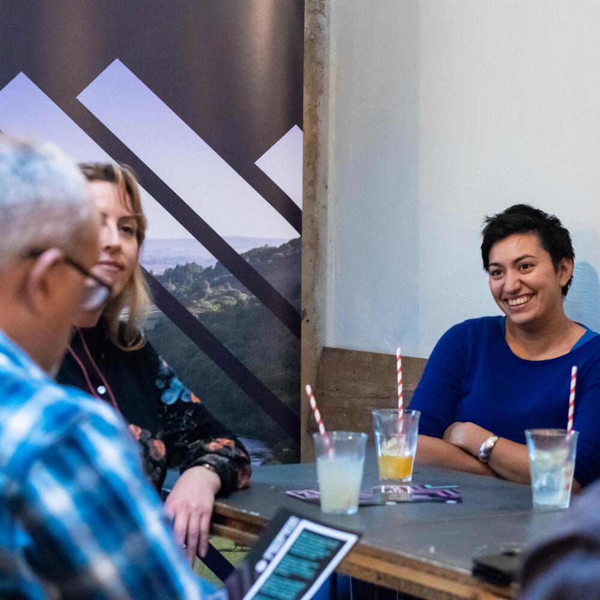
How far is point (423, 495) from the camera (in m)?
2.865
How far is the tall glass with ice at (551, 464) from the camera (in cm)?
277.6
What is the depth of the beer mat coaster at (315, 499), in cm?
283.7
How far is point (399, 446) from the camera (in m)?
2.942
